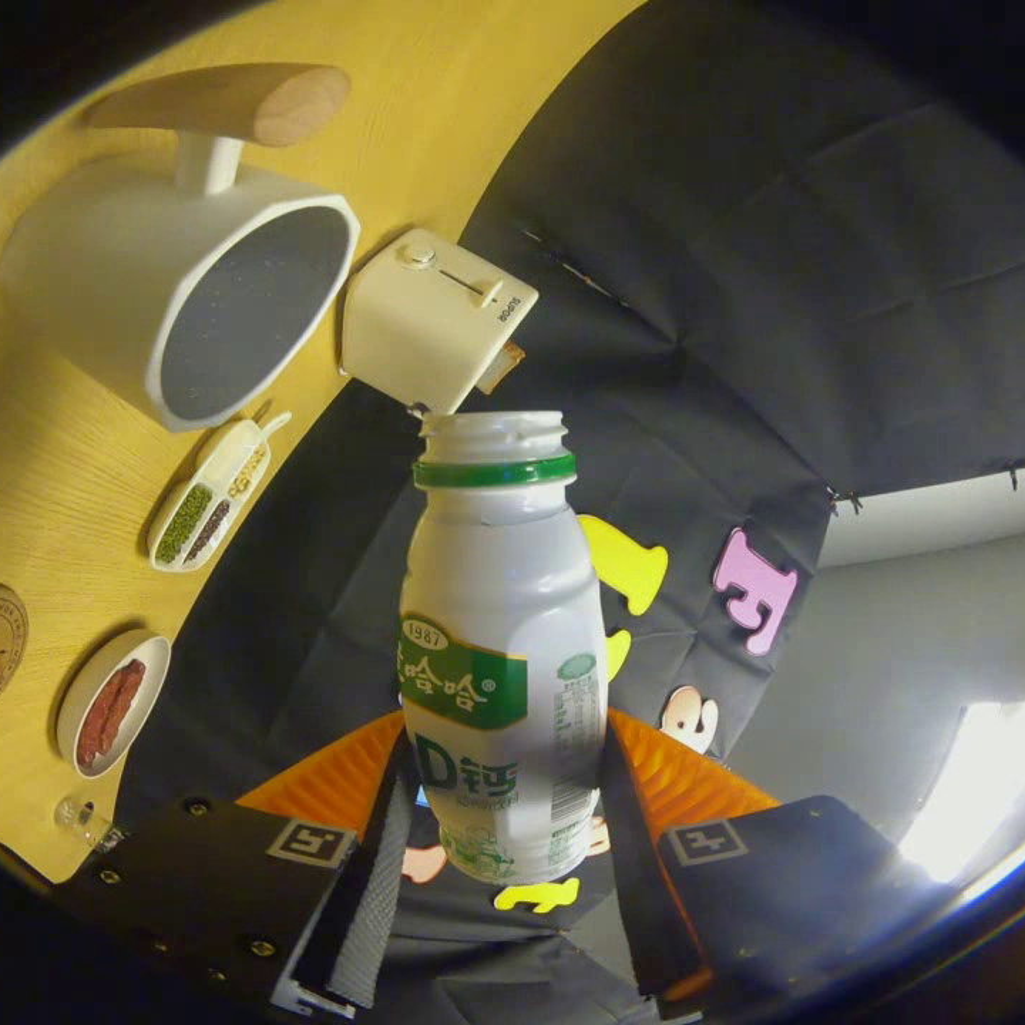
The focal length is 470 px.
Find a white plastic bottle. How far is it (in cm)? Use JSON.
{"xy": [500, 631], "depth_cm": 9.9}
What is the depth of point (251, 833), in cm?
6.1
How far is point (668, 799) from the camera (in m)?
0.088
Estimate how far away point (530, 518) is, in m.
0.103
